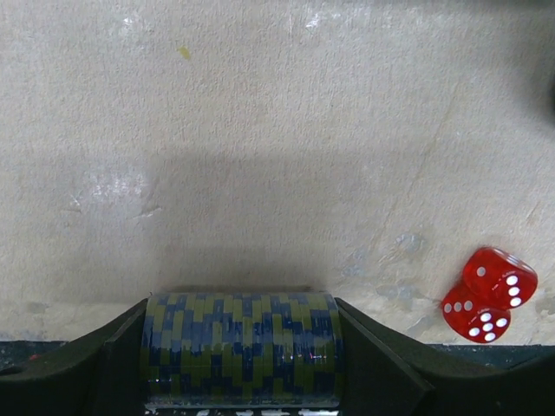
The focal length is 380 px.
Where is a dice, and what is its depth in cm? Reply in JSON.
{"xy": [479, 321], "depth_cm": 14.5}
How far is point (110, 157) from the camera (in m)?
0.132
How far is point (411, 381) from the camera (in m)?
0.070
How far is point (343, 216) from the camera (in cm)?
14.4
